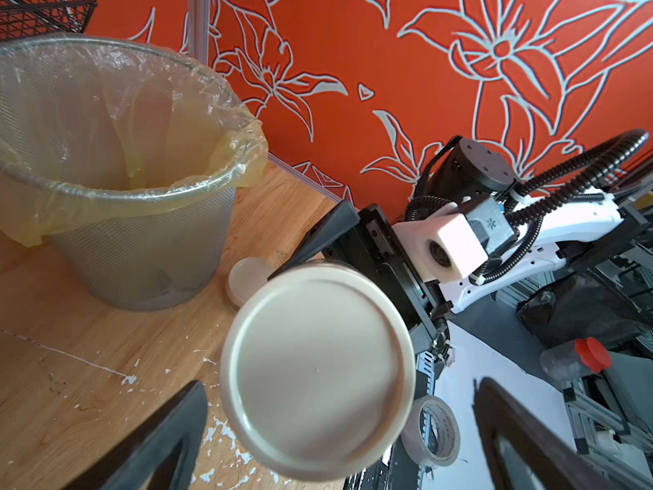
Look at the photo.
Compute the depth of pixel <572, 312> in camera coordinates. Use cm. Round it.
68 centimeters
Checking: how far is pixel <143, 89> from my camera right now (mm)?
392 millimeters
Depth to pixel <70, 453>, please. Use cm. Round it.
35 centimeters
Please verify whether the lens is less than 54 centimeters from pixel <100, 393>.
yes
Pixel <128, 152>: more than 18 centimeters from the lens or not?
yes
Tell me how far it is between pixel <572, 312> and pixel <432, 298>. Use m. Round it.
0.71 meters
